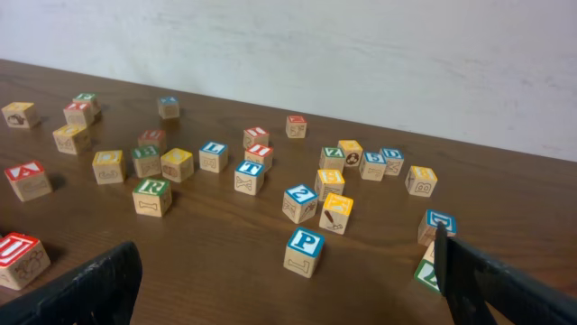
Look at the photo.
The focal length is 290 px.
The cube at pixel x=24, y=261 is positioned to the gripper's left.
In the gripper's forward direction, the gap from the tips to the cube at pixel x=24, y=261 measures 0.109 m.
